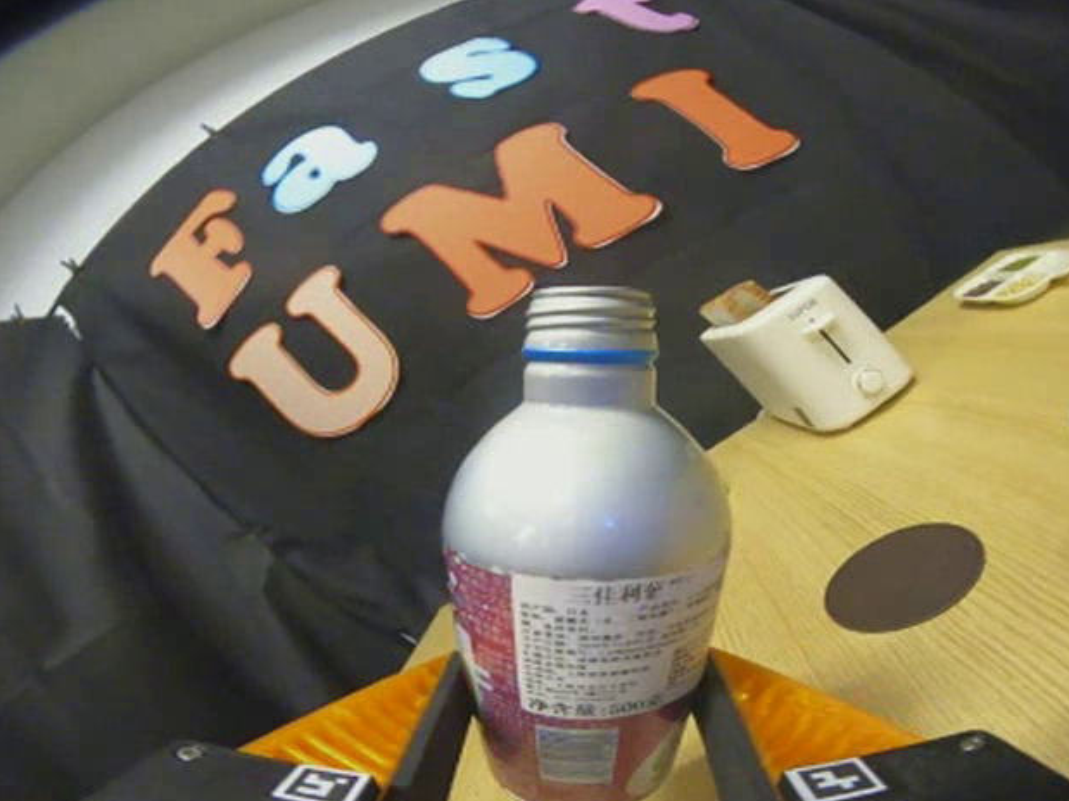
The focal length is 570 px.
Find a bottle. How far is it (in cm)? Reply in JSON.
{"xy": [584, 515], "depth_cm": 9.7}
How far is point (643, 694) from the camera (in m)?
0.110
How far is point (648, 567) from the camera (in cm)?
9.8
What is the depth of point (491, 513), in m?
0.103
